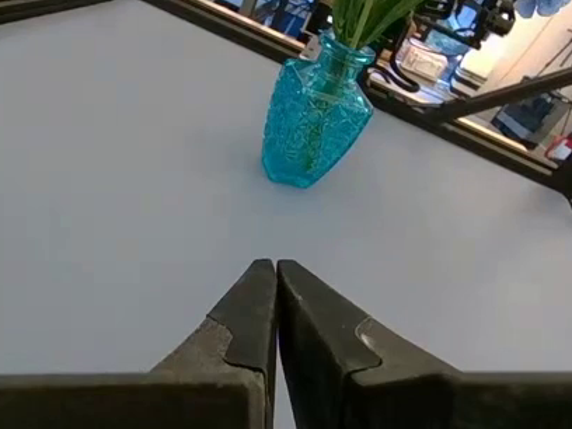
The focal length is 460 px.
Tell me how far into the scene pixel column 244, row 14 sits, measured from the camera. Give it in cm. 192.4 cm
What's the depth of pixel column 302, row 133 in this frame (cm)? 36.4 cm
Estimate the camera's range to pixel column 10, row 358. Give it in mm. 188 mm
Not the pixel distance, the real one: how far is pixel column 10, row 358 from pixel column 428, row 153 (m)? 0.564 m
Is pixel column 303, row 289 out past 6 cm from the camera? yes
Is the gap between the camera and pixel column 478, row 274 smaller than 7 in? no
